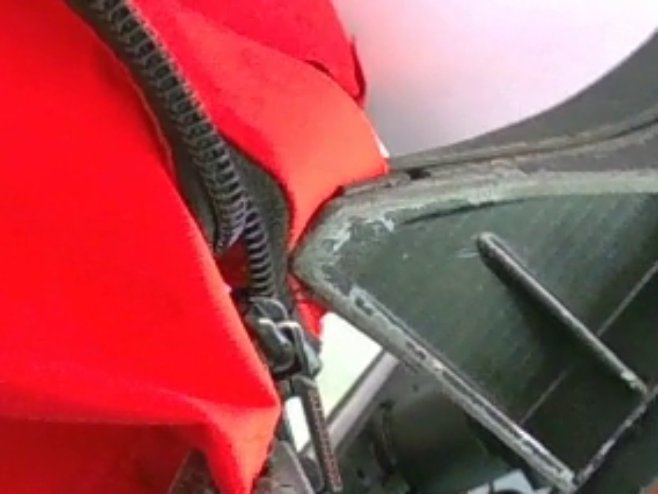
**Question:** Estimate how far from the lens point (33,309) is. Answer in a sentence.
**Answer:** From the lens, point (33,309) is about 152mm away.

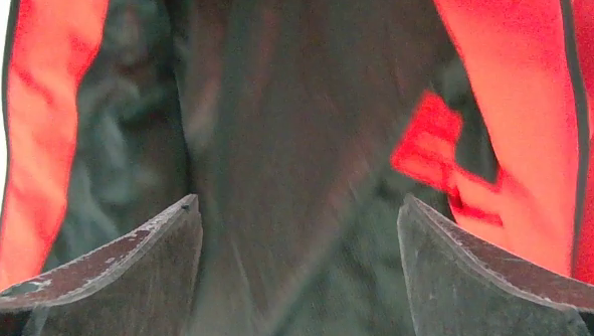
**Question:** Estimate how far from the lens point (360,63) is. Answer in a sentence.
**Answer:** From the lens, point (360,63) is about 320mm away.

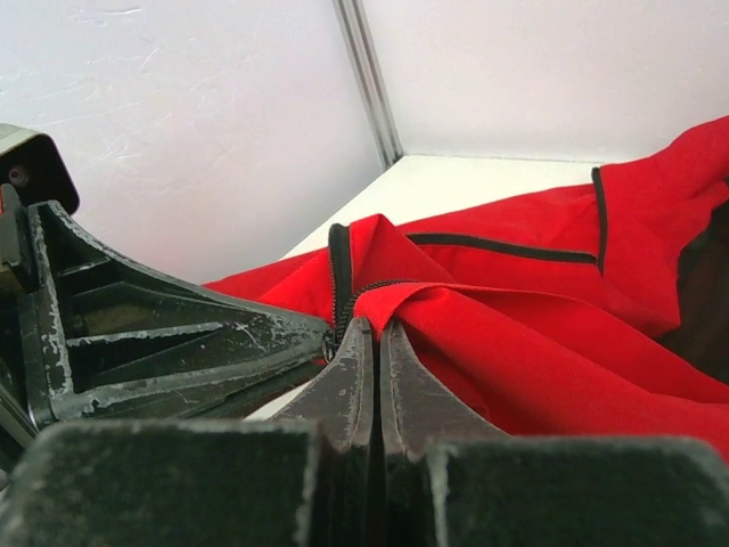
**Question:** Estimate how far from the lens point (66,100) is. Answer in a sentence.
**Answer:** From the lens, point (66,100) is about 513mm away.

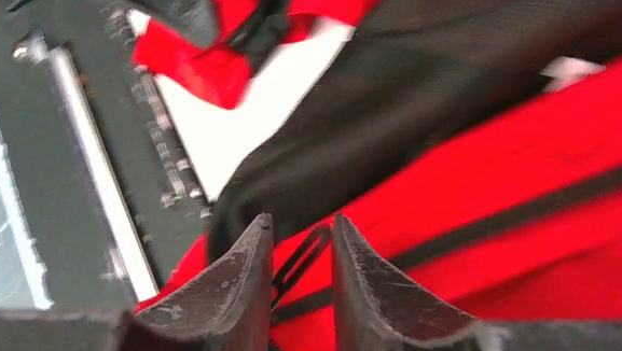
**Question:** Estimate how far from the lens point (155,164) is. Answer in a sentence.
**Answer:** From the lens, point (155,164) is about 266mm away.

